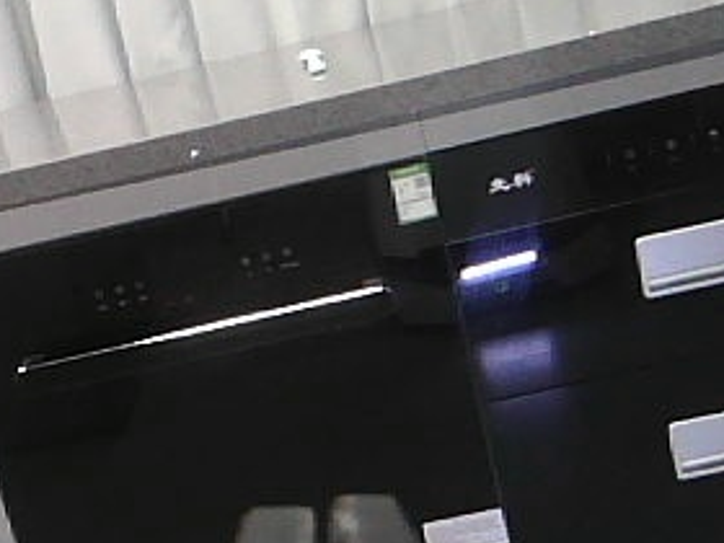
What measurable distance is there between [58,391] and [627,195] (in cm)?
69.7

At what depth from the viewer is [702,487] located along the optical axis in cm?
158.7

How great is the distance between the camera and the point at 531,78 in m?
1.416

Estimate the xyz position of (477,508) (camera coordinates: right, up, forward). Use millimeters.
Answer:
(140, -291, 1579)

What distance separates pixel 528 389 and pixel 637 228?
0.750 ft

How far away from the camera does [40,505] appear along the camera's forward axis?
1.531 m

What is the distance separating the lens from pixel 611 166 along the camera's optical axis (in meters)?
1.462

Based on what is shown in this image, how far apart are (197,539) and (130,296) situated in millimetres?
319

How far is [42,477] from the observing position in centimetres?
152.1

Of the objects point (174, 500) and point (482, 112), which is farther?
point (174, 500)

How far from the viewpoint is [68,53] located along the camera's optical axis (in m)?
2.030

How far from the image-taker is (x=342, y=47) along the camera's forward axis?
70.92 inches

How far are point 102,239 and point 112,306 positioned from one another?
8.1cm

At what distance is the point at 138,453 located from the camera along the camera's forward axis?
4.992 feet

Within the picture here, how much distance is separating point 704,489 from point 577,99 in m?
0.515

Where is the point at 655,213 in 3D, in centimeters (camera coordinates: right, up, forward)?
(33.4, 6.6, 148.2)

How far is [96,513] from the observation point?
1.540 meters

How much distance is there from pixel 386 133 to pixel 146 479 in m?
0.506

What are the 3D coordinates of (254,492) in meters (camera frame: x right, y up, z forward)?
(-0.131, -0.269, 1.547)
